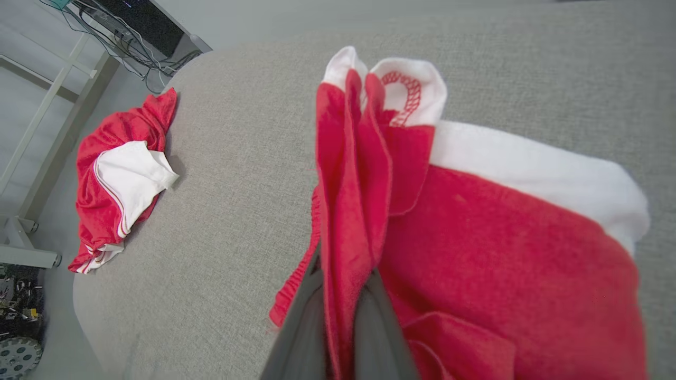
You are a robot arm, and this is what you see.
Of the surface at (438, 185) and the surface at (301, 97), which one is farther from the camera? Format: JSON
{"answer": "surface at (301, 97)"}
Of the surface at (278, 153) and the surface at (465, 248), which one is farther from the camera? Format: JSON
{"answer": "surface at (278, 153)"}
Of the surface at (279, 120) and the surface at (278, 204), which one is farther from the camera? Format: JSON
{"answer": "surface at (279, 120)"}
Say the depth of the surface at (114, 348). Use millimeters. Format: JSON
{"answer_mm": 239}
